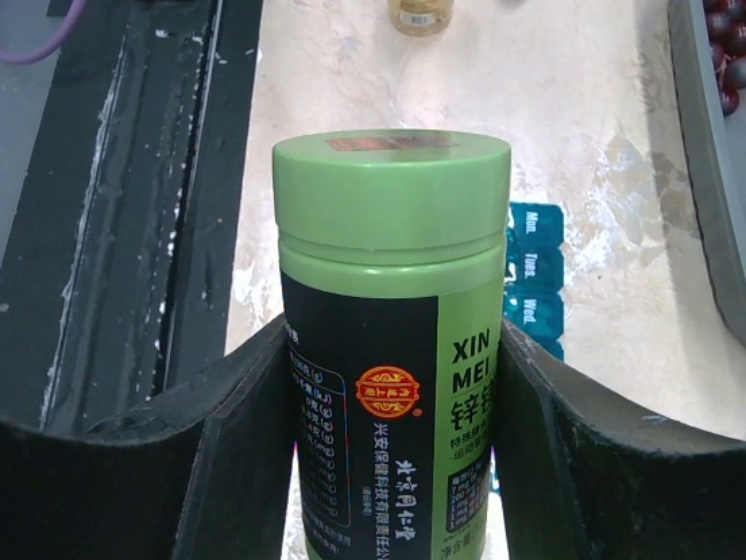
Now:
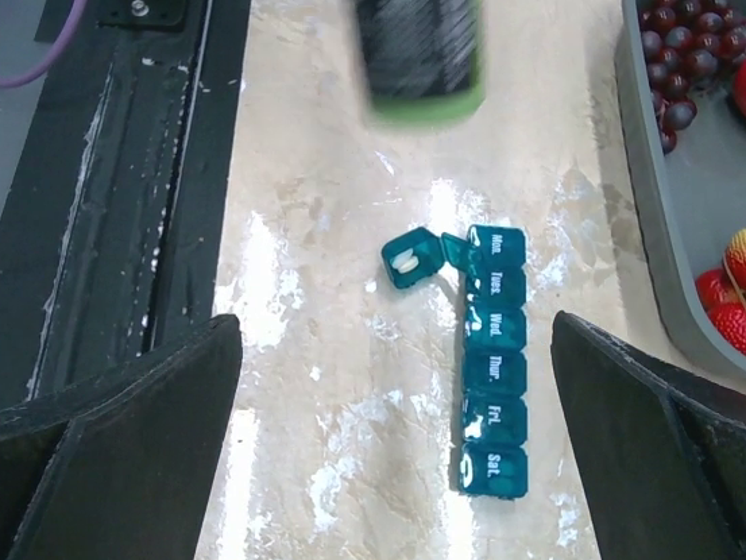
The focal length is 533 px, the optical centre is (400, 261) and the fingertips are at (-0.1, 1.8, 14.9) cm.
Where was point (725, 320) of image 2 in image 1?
out of view
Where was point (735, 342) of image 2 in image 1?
out of view
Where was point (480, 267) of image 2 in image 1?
[512, 248]
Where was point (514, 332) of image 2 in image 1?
[550, 319]
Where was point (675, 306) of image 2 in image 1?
[733, 290]
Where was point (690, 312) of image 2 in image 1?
out of view
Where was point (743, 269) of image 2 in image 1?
out of view
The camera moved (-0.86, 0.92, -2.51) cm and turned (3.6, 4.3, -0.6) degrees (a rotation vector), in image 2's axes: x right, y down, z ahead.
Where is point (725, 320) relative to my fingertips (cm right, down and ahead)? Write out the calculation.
Match in image 1: out of view, so can't triangulate
Depth ≈ 31.6 cm
Right of the camera ≈ 19.5 cm
Down from the camera ≈ 3.5 cm
Offset = (right, down, depth) - fingertips = (19.5, 3.5, 31.6) - (-0.1, 1.8, 14.9) = (19.6, 1.7, 16.7) cm
Between the fingers? no
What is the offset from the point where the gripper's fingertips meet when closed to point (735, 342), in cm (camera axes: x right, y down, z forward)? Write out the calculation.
Match in image 1: out of view, so can't triangulate
Depth ≈ 30.9 cm
Right of the camera ≈ 19.7 cm
Down from the camera ≈ 4.7 cm
Offset = (right, down, depth) - fingertips = (19.7, 4.7, 30.9) - (-0.1, 1.8, 14.9) = (19.8, 2.9, 16.0) cm
Between the fingers? no
